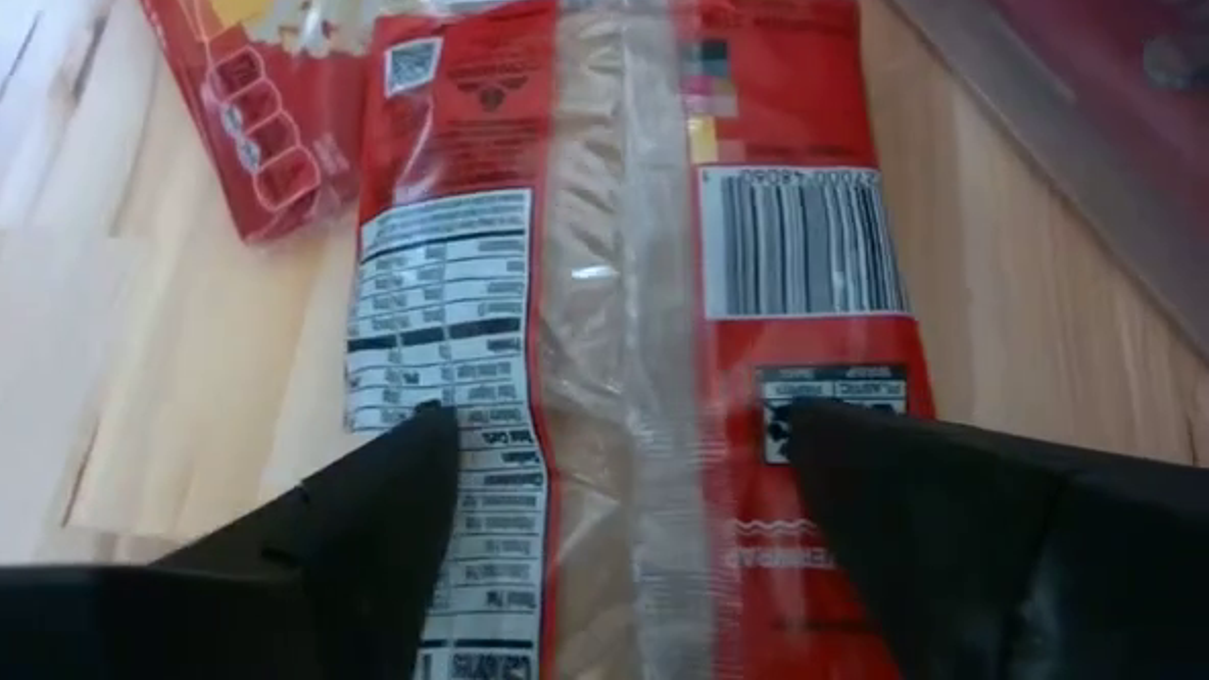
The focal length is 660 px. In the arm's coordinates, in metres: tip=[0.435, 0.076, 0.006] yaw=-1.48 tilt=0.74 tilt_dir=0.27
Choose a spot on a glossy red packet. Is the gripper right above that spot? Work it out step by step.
Glossy red packet: at (630, 270)
Where the gripper would land: (622, 433)
Error right in the image ≈ 0.003 m
Error up in the image ≈ 0.026 m
Image right, in the arm's axes = (cos(yaw), sin(yaw)) = (cos(-1.48), sin(-1.48)) = (0.091, -0.996)
Image up, in the arm's axes = (-sin(yaw), cos(yaw)) = (0.996, 0.091)
Move = error right × image right + error up × image up = 0.003 × (0.091, -0.996) + 0.026 × (0.996, 0.091) = (0.026, -0.001) m
Target = tip + move = (0.435, 0.076) + (0.026, -0.001) = (0.461, 0.075) m
Length of the move = √(0.026² + (-0.001)²) = 0.026 m
Lined up (within 0.02 m)? 0.026 ≥ 0.02, so no
